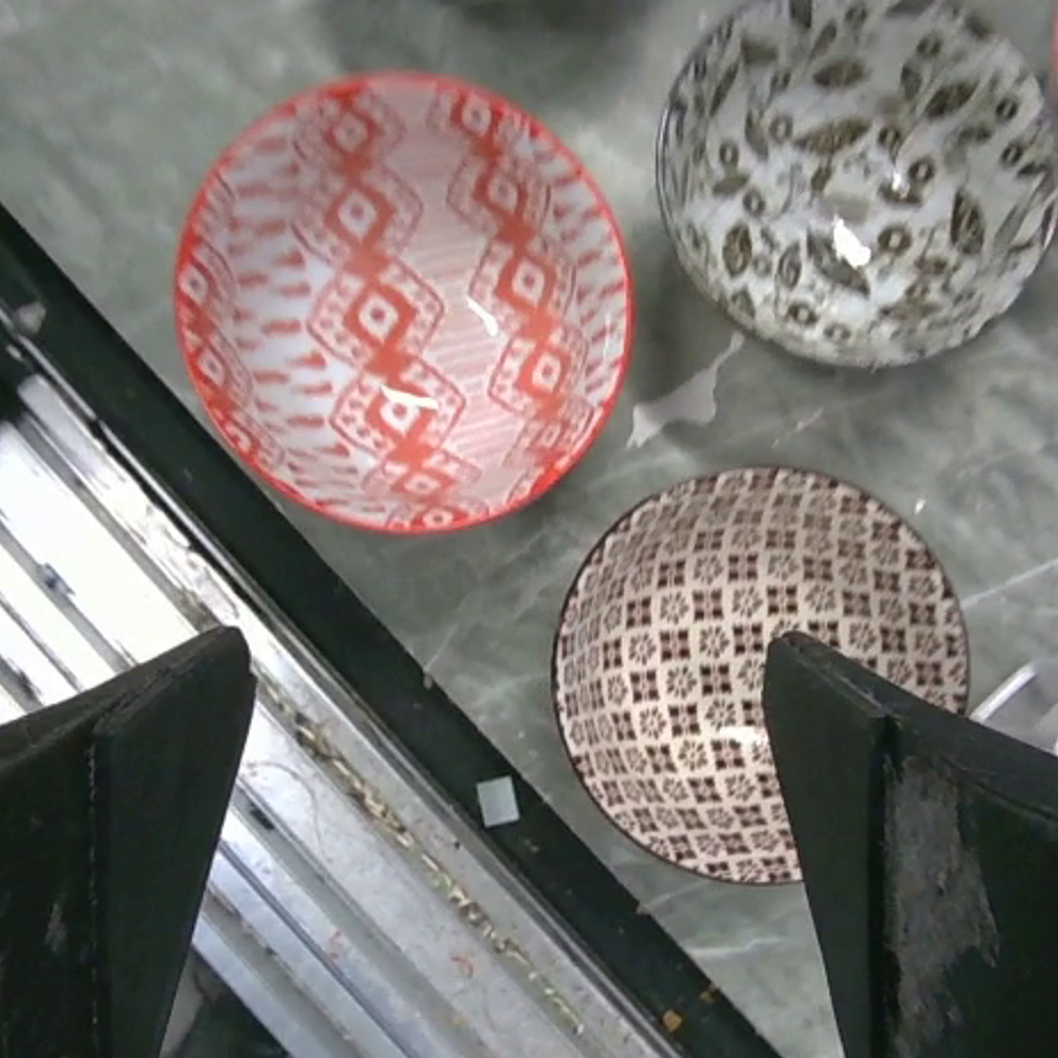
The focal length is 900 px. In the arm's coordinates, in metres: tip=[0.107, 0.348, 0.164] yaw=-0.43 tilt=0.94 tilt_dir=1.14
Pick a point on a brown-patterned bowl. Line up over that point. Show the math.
Brown-patterned bowl: pixel (730, 560)
Going straight down, the gripper lands at: (534, 620)
Offset right in the image ≈ 0.064 m
Offset up in the image ≈ 0.019 m
Image right, in the arm's axes = (cos(yaw), sin(yaw)) = (cos(-0.43), sin(-0.43)) = (0.909, -0.417)
Image up, in the arm's axes = (-sin(yaw), cos(yaw)) = (0.417, 0.909)
Move = offset right · image right + offset up · image up = 0.064 · (0.909, -0.417) + 0.019 · (0.417, 0.909) = (0.066, -0.009) m
New position = tip + move = (0.107, 0.348) + (0.066, -0.009) = (0.173, 0.339) m
Distance to move = √(0.066² + (-0.009)²) = 0.067 m
Lined up before the move (within 0.02 m)? 0.067 ≥ 0.02, so no
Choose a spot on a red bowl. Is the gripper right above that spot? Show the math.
Red bowl: pixel (403, 298)
Going straight down, the gripper lands at: (534, 620)
Offset right in the image ≈ -0.040 m
Offset up in the image ≈ 0.100 m
Image right, in the arm's axes = (cos(yaw), sin(yaw)) = (cos(-0.43), sin(-0.43)) = (0.909, -0.417)
Image up, in the arm's axes = (-sin(yaw), cos(yaw)) = (0.417, 0.909)
Move = offset right · image right + offset up · image up = -0.040 · (0.909, -0.417) + 0.100 · (0.417, 0.909) = (0.005, 0.108) m
New position = tip + move = (0.107, 0.348) + (0.005, 0.108) = (0.112, 0.456) m
Distance to move = √(0.005² + 0.108²) = 0.108 m
Lined up (within 0.02 m)? 0.108 ≥ 0.02, so no
